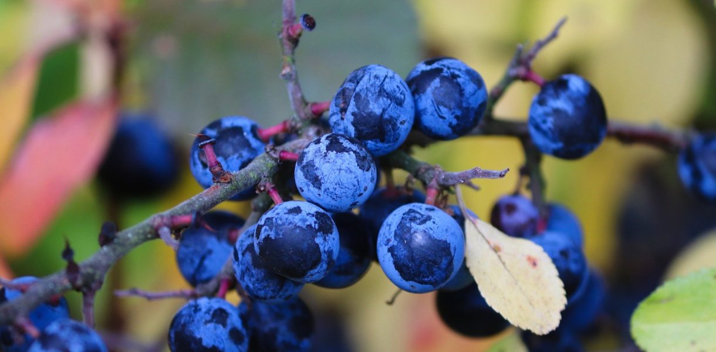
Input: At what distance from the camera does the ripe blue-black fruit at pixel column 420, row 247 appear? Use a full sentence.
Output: The camera's distance to the ripe blue-black fruit at pixel column 420, row 247 comes out to 14.0 centimetres.
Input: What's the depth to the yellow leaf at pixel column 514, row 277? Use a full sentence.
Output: From where the picture was taken, the yellow leaf at pixel column 514, row 277 is about 15.2 centimetres away.
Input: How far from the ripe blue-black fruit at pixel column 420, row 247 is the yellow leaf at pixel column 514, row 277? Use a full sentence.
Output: In the real scene, the yellow leaf at pixel column 514, row 277 and the ripe blue-black fruit at pixel column 420, row 247 are separated by 1.9 centimetres, point to point.
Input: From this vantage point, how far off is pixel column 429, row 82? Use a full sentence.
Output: Pixel column 429, row 82 has a depth from the camera of 15.3 centimetres.
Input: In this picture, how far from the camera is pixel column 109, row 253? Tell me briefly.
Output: The depth of pixel column 109, row 253 is 13.1 centimetres.
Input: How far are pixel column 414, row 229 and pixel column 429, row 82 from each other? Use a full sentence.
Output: Measured point to point, pixel column 414, row 229 and pixel column 429, row 82 are 2.4 centimetres apart.
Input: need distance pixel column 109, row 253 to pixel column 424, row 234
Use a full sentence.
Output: The estimated distance from pixel column 424, row 234 to pixel column 109, row 253 is 4.1 centimetres.
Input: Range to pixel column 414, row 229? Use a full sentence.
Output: From the lens, pixel column 414, row 229 is about 14.1 centimetres away.
